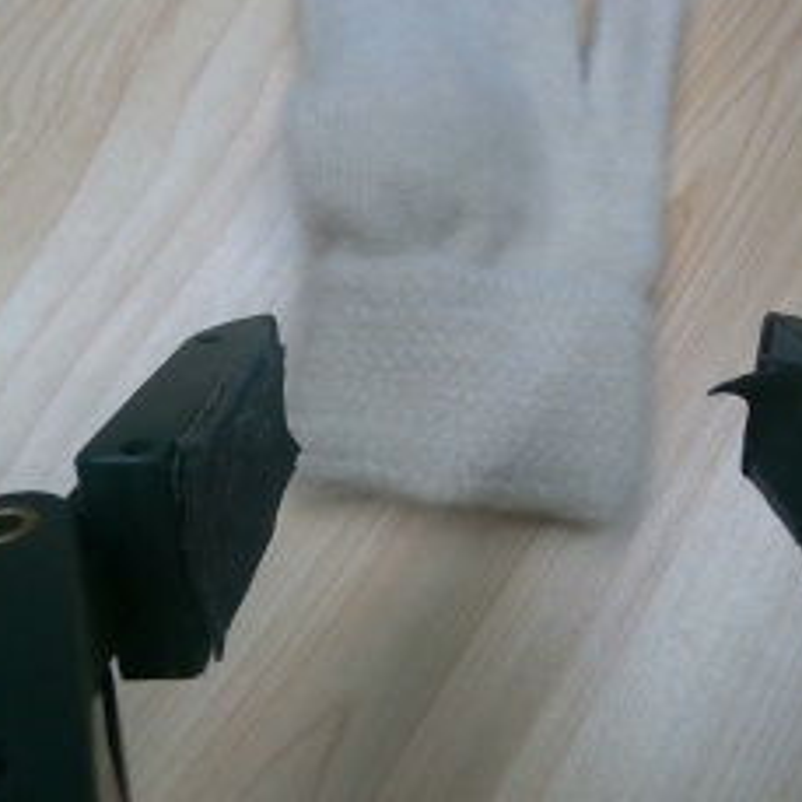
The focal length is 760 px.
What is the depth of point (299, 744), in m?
0.143
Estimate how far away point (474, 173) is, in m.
0.163
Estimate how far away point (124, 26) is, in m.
0.196
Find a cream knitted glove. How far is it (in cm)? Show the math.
Location: (478, 134)
Endpoints: (306, 214), (659, 243)
Size in pixels = sqrt((659 - 306)^2 + (243 - 214)^2) = 354 px
Physical size: about 8.1 cm
Distance from the camera = focal length * physical size / size in pixels = 760 * 8.1 / 354 = 17.4 cm
